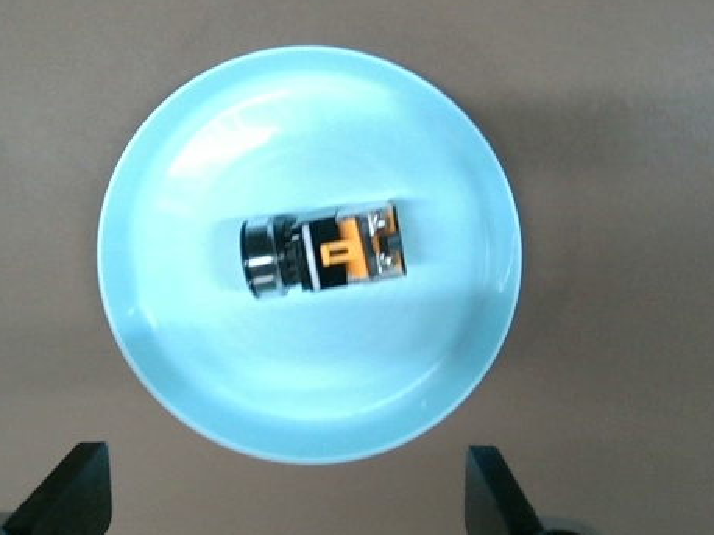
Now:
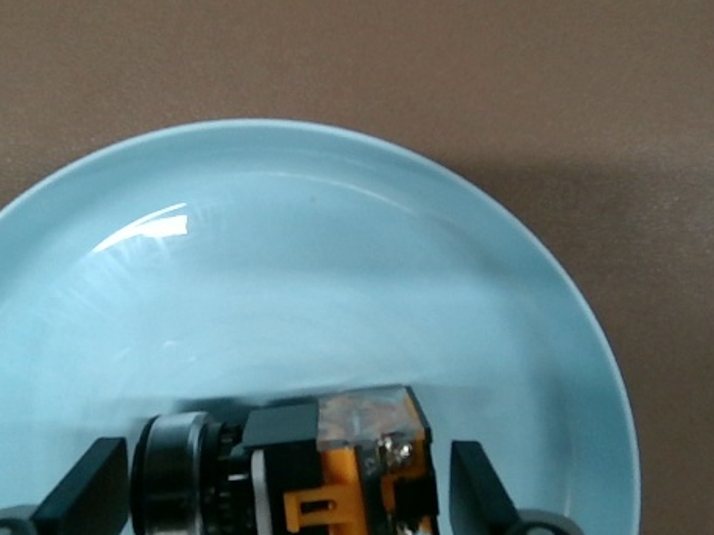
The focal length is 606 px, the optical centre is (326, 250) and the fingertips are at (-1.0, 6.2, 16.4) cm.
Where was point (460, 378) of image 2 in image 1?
[420, 193]
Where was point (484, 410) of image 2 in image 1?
[435, 211]
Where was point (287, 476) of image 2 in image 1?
[321, 236]
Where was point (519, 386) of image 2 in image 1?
[457, 199]
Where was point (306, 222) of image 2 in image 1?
[330, 107]
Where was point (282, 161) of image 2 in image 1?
[316, 72]
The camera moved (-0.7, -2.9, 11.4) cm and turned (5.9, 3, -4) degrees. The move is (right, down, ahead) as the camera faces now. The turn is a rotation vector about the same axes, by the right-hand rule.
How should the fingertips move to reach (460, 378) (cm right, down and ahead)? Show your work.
Same point in image 1: (420, 193)
Lens distortion: small
Corrected for the turn = (420, 193) rotated by (-5.9, -3, 4) degrees = (389, 261)
Parallax in y = 261 − 378 = -117 px
Pixels from centre = 261 − 250 = 11 px
Depth = (focal length × move down − pixels from centre × move ahead) / parallax = (606 × (-2.9) − 11 × 11.4) / (-117) = (-1757.4 − 125.4) / (-117) = -1882.8 / (-117) = 16.1 cm
Right of the camera = (x − centre x) × depth / focal length = (460 − 326) × 16.1 / 606 = 3.6 cm
Down from the camera = (y − centre y) × depth / focal length = (378 − 250) × 16.1 / 606 = 3.4 cm
From the fingertips = (right, down, depth) − fingertips = (3.6, 3.4, 16.1) − (-1.0, 6.2, 16.4) = (4.6, -2.8, -0.3) cm
Between the fingers? no
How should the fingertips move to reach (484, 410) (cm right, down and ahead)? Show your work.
Same point in image 1: (435, 211)
Lens distortion: small
Corrected for the turn = (435, 211) rotated by (-5.9, -3, 4) degrees = (403, 280)
Parallax in y = 280 − 410 = -130 px
Pixels from centre = 280 − 250 = 30 px
Depth = (focal length × move down − pixels from centre × move ahead) / parallax = (606 × (-2.9) − 30 × 11.4) / (-130) = (-1757.4 − 342) / (-130) = -2099.4 / (-130) = 16.1 cm
Right of the camera = (x − centre x) × depth / focal length = (484 − 326) × 16.1 / 606 = 4.2 cm
Down from the camera = (y − centre y) × depth / focal length = (410 − 250) × 16.1 / 606 = 4.3 cm
From the fingertips = (right, down, depth) − fingertips = (4.2, 4.3, 16.1) − (-1.0, 6.2, 16.4) = (5.2, -1.9, -0.3) cm
Between the fingers? no
